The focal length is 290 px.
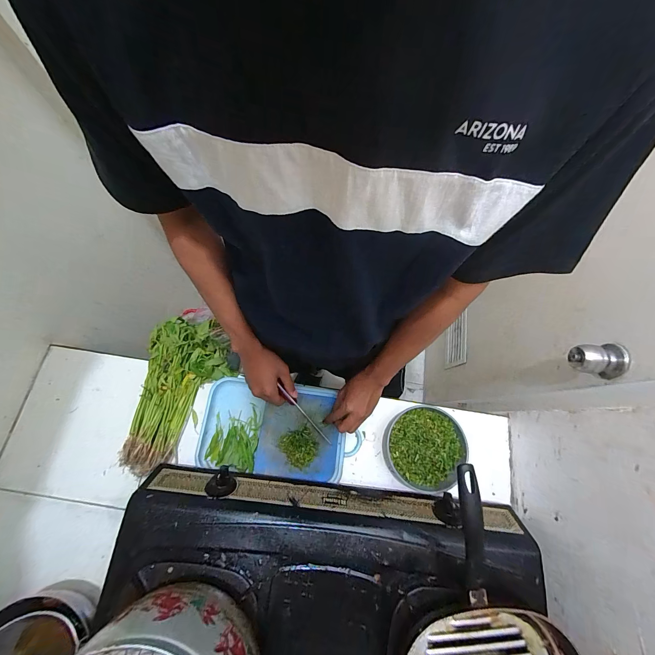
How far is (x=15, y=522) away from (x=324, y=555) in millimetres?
630

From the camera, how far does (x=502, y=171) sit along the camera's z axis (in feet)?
0.661

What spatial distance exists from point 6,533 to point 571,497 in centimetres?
104.8

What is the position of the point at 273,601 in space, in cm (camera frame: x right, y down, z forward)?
(-8.3, 42.5, 45.0)

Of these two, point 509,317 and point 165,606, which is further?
point 509,317

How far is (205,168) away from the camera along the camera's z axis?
25.3 centimetres

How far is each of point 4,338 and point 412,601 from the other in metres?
0.889

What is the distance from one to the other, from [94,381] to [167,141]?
2.056ft

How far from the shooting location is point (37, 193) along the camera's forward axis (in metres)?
0.614

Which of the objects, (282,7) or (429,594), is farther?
(429,594)

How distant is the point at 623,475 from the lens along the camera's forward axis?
0.405m

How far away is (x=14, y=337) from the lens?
0.603 m

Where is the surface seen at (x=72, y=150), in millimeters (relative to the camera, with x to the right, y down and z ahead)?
(-578, -400, 657)

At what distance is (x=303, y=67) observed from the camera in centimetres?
24.6

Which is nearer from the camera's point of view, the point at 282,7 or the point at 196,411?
the point at 282,7

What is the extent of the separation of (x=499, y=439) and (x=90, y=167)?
1173 mm

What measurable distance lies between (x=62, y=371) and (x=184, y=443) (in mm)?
333

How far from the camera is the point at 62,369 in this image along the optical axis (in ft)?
2.168

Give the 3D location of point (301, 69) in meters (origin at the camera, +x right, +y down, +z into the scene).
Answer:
(-0.022, -0.219, 0.246)

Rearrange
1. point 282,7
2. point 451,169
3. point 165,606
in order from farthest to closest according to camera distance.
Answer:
point 165,606 → point 282,7 → point 451,169

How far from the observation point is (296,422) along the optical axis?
618 mm

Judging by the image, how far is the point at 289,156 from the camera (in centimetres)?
20.6

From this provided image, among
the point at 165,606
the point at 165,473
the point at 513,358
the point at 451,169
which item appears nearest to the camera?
the point at 451,169
